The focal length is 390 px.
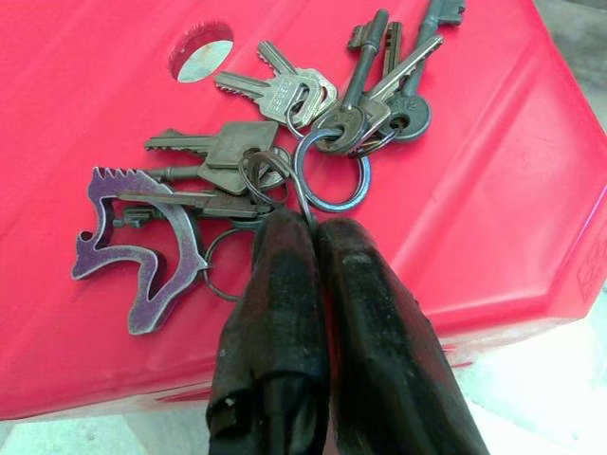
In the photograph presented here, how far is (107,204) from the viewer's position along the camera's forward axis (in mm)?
125

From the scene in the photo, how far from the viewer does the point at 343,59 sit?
0.438ft

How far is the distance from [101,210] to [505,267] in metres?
0.12

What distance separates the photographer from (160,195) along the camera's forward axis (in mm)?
112

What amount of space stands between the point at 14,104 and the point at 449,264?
187 mm

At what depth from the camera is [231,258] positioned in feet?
0.40

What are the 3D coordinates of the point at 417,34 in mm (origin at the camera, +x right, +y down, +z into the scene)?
(38, -64, 127)

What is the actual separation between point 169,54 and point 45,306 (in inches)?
4.22

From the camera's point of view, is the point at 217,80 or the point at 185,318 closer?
the point at 185,318

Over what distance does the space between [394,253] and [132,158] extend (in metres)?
0.10

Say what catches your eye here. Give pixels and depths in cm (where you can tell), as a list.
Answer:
- keys (313, 103): 12.5 cm
- key ring (333, 174)
- purple horse-shaped charm (137, 252): 11.4 cm

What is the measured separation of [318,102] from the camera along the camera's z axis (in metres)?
0.12

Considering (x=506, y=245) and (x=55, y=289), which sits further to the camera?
(x=55, y=289)

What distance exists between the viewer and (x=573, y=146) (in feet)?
0.35

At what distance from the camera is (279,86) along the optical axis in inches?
5.18

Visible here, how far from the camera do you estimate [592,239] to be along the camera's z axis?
0.10 m

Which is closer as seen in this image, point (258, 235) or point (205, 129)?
point (258, 235)

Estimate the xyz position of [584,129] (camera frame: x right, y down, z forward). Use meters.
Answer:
(0.079, -0.027, 0.107)
